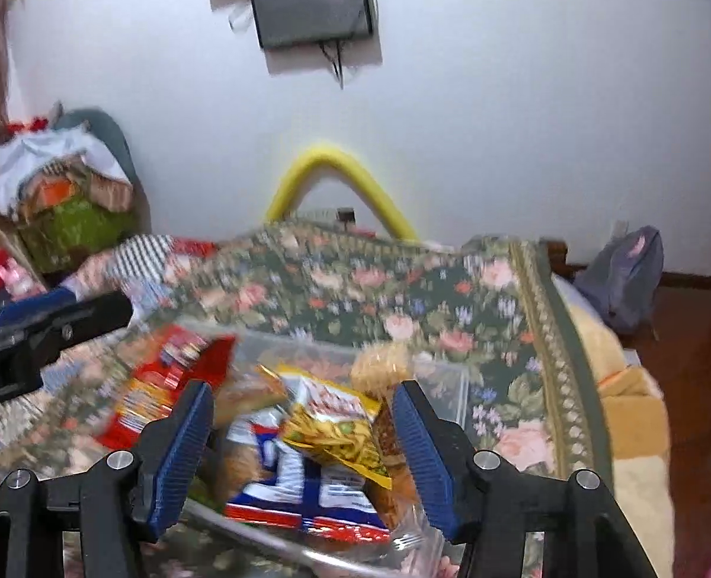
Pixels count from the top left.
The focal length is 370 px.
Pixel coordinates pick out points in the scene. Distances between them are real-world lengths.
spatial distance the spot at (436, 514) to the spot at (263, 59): 1.420 meters.
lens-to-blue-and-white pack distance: 0.177 meters.
